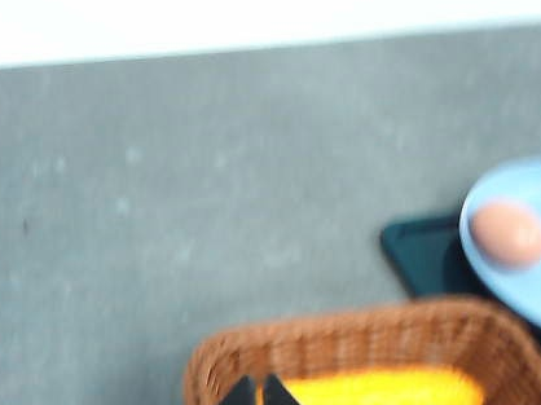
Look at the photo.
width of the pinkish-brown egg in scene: 60 millimetres
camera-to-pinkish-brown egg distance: 453 millimetres
